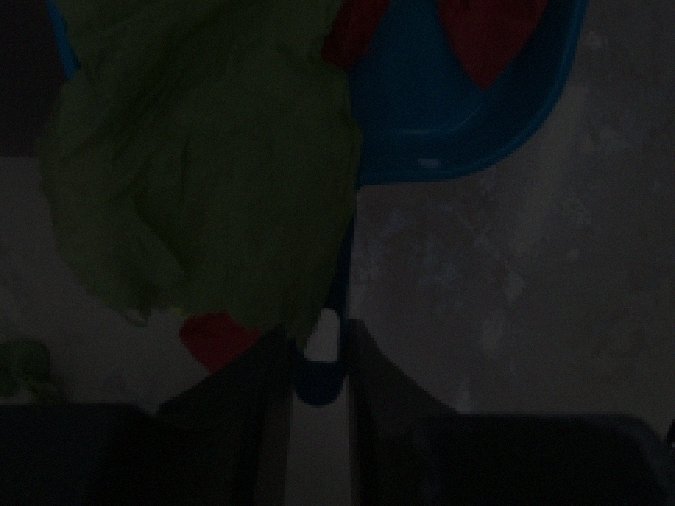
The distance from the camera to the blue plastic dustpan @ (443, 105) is 4.4 inches.
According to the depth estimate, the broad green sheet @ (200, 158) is 3.4 inches from the camera.
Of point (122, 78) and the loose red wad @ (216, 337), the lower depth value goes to point (122, 78).
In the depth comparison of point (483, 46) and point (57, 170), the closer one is point (57, 170).
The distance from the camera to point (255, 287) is 3.5 inches.
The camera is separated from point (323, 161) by 3.5 inches.
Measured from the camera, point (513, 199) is 11.9 inches away.
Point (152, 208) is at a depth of 3.3 inches.
